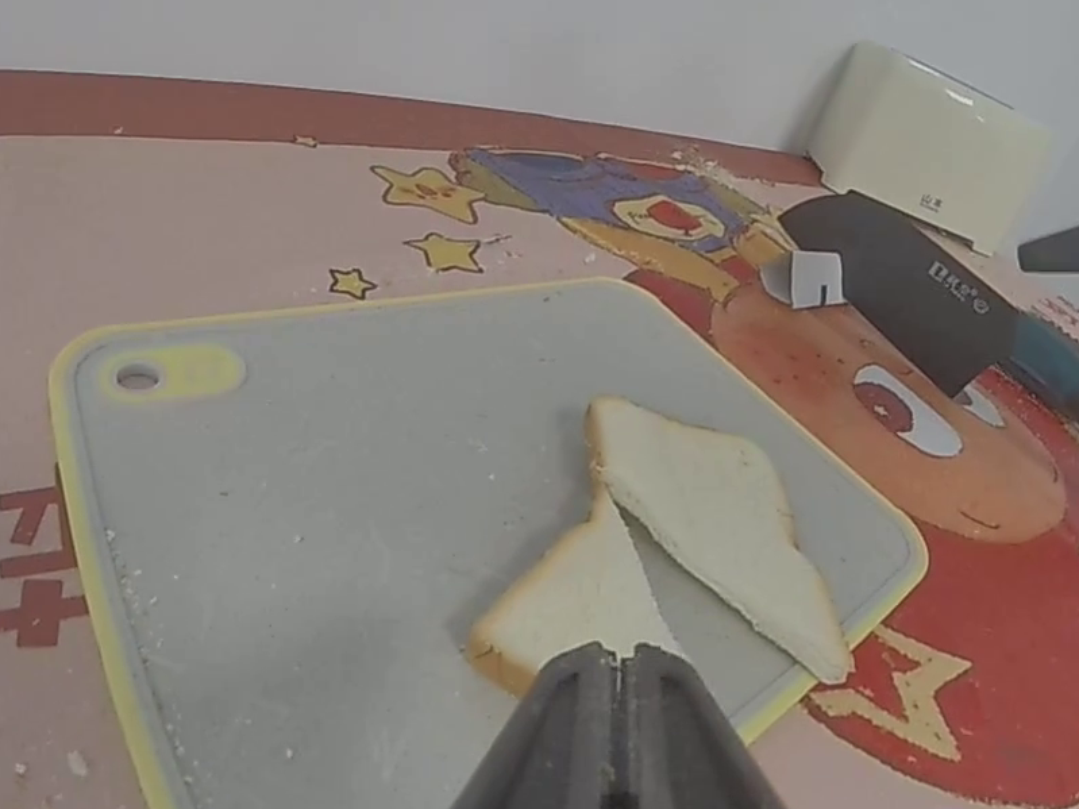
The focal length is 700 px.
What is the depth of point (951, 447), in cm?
33.5
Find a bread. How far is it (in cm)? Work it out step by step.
Position in the image: (708, 493)
Opposite edges: (607, 397), (839, 621)
Span in the image = sqrt((839 - 607)^2 + (621 - 397)^2) = 322 px
Physical span: about 10.4 cm
Distance = focal length * physical span / span in the image = 700 * 10.4 / 322 = 22.6 cm
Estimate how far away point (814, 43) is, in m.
0.730
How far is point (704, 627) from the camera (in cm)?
19.0
